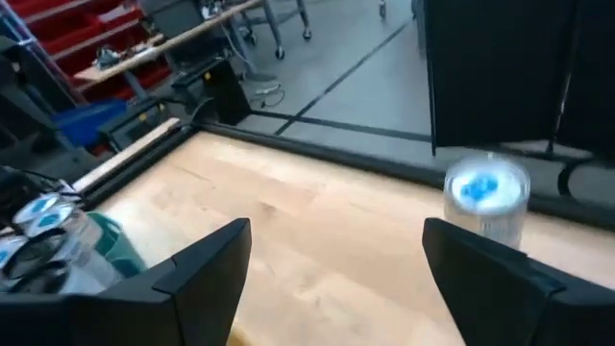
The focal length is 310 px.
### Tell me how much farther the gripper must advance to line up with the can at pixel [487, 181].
4.2 in.

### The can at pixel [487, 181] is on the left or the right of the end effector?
Right.

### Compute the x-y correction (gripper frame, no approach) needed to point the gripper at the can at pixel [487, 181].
4.5 in right, 1.0 in down.

